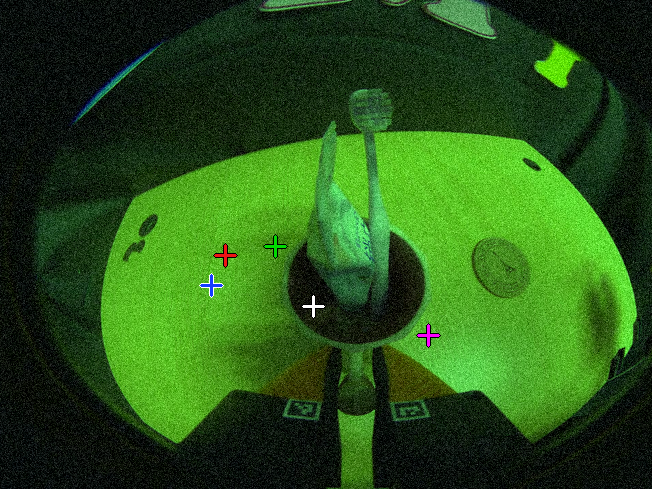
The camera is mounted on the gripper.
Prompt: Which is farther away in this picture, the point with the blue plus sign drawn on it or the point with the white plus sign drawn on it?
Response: the point with the blue plus sign drawn on it

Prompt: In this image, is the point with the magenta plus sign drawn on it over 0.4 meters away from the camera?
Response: no

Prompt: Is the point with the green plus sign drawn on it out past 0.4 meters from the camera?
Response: no

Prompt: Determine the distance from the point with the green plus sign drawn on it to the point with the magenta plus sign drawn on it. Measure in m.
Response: about 0.203 meters

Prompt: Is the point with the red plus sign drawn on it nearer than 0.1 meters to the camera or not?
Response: no

